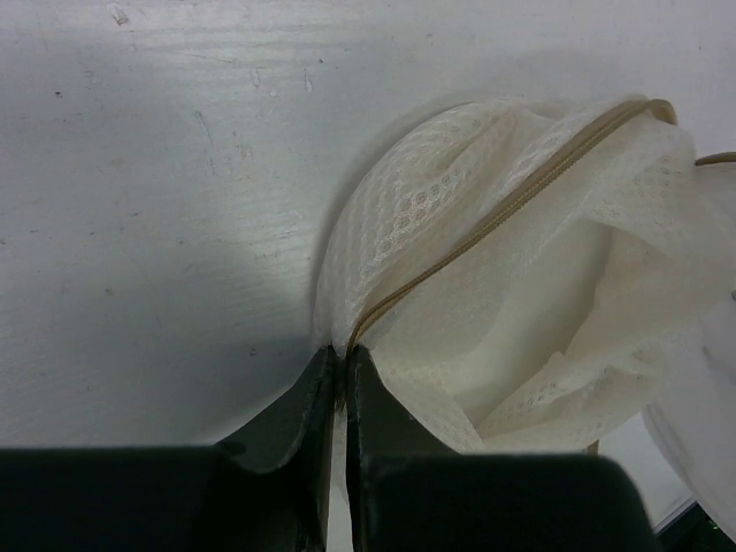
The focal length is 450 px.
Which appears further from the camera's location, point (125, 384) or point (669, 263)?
point (669, 263)

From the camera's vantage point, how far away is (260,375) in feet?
0.467

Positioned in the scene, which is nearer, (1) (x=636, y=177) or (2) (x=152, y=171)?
(2) (x=152, y=171)

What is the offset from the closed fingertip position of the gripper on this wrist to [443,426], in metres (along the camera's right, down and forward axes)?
(0.032, 0.026, 0.007)

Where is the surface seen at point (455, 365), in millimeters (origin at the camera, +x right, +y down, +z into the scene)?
(32, 34, 177)

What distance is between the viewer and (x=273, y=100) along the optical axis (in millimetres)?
118

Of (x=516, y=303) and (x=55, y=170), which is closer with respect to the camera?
(x=55, y=170)

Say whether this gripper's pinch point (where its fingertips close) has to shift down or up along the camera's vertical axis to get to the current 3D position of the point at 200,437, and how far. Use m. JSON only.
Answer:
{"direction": "down", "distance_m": 0.025}

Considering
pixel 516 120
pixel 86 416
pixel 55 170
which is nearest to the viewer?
pixel 55 170

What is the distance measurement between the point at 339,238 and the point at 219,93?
5.1cm

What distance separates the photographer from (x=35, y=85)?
9.3 centimetres

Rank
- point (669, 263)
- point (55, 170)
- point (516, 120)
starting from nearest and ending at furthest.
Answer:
point (55, 170), point (516, 120), point (669, 263)

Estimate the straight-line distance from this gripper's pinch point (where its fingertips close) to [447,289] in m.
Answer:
0.039

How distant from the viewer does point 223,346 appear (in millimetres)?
133

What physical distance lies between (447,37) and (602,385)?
0.157 m

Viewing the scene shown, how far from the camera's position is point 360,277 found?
13.7 centimetres

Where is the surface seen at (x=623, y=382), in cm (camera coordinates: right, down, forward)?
(11.1, 4.6, 19.9)

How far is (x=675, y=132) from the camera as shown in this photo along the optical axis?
15.6 centimetres

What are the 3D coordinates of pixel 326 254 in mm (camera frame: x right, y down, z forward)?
(-15, -8, 139)

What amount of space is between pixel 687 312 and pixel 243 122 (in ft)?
0.594

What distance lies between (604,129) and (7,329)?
18.1 cm

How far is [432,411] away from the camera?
0.518 feet

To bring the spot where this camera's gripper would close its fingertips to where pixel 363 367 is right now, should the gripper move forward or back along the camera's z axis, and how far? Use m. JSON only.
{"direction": "back", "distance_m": 0.028}

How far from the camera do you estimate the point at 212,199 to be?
4.65 inches

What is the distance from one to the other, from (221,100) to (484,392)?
150mm

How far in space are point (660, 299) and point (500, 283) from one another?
79mm

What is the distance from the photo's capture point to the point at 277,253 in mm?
132
